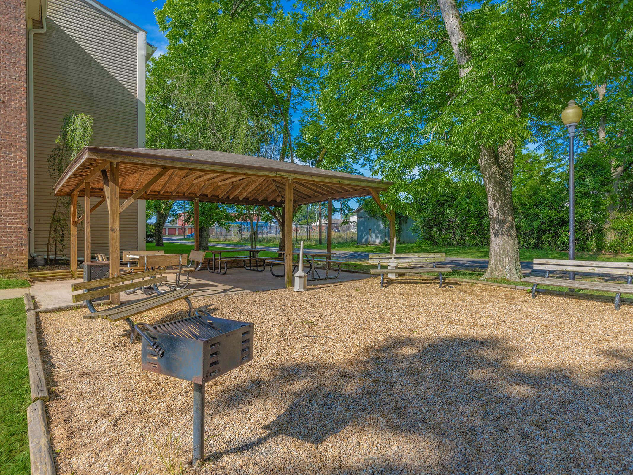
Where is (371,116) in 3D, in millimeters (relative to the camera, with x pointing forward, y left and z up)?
(10532, -1671, 3703)

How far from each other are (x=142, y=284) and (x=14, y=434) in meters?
2.77

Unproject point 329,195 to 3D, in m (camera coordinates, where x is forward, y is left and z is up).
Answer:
(11.55, -0.45, 1.41)

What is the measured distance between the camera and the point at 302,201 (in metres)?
12.7

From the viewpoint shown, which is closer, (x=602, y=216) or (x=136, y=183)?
(x=136, y=183)

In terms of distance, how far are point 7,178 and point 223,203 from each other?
5991mm

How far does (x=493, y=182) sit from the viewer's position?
8.92 metres

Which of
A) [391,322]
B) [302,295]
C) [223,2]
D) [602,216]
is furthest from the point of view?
[223,2]

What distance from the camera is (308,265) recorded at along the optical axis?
12.8 metres

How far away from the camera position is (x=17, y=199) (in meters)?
8.97

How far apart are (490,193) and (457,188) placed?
105cm

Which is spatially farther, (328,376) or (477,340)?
(477,340)

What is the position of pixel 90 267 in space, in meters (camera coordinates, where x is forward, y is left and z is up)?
(7.13, 4.75, -0.62)

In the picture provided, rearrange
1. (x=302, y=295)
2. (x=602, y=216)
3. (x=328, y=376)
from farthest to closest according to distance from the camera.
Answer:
(x=602, y=216)
(x=302, y=295)
(x=328, y=376)

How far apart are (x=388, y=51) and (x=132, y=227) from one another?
36.6 ft

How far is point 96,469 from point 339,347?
2.64m

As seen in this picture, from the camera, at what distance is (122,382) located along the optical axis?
3254mm

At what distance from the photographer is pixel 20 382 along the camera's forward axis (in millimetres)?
3173

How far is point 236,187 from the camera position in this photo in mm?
11639

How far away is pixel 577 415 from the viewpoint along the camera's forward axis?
2.71m

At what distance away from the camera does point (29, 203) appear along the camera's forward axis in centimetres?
1107

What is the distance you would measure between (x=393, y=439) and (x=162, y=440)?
1625 millimetres

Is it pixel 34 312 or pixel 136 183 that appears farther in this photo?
pixel 136 183
